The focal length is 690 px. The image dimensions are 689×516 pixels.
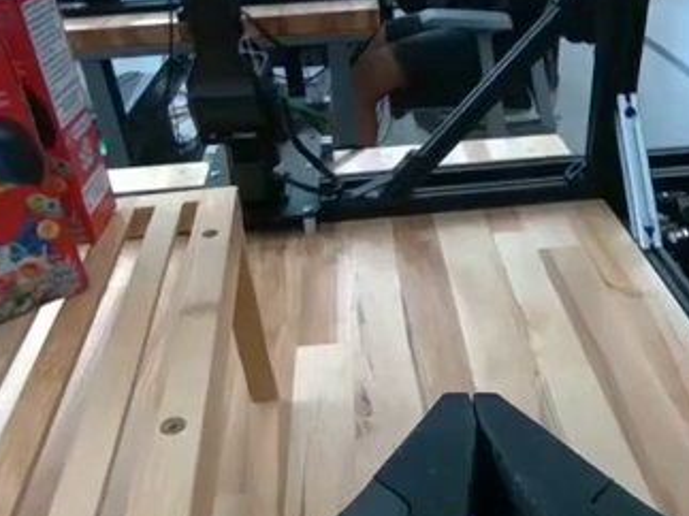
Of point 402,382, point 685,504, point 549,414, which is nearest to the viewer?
point 685,504

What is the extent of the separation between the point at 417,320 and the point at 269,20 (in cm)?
128.7

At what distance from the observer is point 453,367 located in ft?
1.689

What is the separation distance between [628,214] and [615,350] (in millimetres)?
199

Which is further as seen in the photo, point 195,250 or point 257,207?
point 257,207

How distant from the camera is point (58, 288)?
12.63 inches

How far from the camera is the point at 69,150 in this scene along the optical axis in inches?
13.37

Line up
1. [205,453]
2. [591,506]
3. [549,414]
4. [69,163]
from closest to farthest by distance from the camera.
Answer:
[591,506] < [205,453] < [69,163] < [549,414]

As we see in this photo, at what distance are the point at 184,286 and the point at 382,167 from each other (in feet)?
1.737

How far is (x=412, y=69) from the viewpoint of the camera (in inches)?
76.36

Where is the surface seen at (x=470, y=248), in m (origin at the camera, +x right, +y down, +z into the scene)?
(0.122, -0.009, 0.663)

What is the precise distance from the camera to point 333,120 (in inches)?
72.01

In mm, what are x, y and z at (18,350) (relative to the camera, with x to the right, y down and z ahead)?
(-135, 39, 299)

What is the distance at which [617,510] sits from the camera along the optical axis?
6.4cm

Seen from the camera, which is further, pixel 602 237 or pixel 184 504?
pixel 602 237

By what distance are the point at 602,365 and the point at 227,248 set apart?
11.80 inches

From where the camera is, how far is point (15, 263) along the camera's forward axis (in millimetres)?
306

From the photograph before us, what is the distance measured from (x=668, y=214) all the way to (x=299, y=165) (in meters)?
0.404

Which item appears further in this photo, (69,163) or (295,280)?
(295,280)

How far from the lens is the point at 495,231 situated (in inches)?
27.05

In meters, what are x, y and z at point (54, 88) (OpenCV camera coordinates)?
(-0.128, -0.075, 0.327)

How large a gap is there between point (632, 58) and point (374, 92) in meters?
1.241

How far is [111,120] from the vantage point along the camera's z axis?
186.4 centimetres
